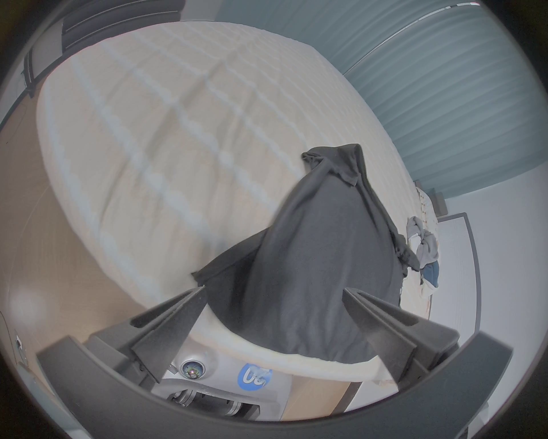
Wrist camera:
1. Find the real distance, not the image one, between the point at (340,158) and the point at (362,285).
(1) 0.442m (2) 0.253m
(2) 0.253m
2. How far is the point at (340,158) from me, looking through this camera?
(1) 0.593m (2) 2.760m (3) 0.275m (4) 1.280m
(3) 0.275m
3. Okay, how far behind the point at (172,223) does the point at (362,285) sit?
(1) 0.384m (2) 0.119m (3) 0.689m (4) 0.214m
(2) 0.119m
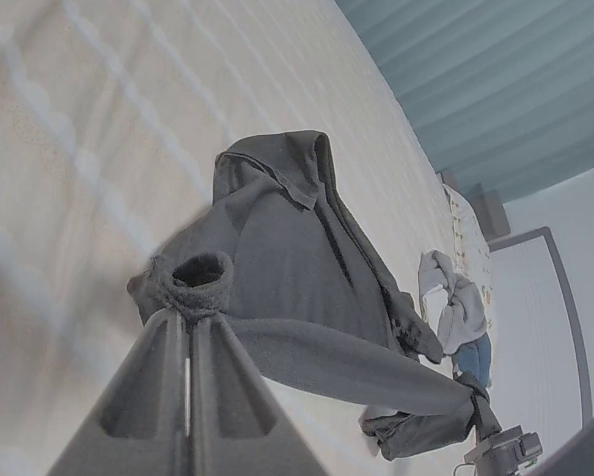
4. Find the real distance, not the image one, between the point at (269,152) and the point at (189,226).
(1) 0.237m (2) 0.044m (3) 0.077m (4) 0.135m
(4) 0.135m
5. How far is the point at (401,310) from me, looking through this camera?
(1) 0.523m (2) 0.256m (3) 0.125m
(1) 0.523m
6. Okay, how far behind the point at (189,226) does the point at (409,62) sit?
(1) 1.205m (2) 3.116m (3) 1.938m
(1) 1.205m
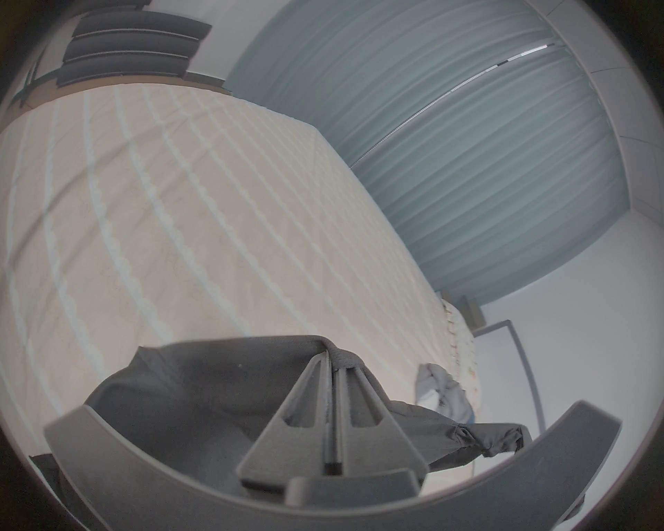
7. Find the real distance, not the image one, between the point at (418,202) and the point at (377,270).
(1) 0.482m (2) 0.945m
(2) 0.945m
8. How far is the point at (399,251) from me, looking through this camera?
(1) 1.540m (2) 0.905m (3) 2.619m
(2) 0.905m
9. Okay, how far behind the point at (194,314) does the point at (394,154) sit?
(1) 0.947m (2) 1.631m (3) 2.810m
(1) 0.947m
